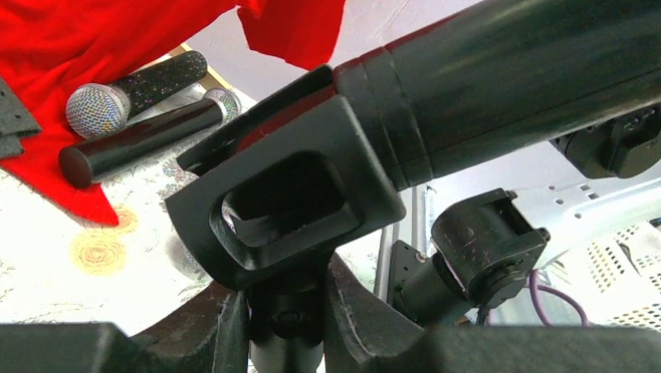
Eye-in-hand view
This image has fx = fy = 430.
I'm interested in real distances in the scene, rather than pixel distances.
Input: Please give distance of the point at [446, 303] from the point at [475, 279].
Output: 5.6 centimetres
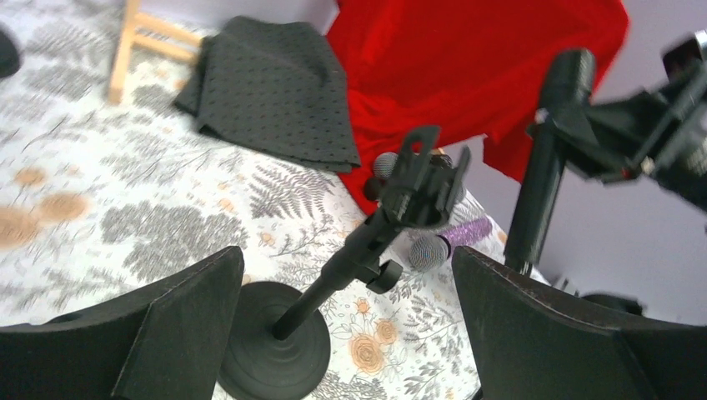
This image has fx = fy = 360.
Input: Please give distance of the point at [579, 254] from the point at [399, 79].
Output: 51.8 centimetres
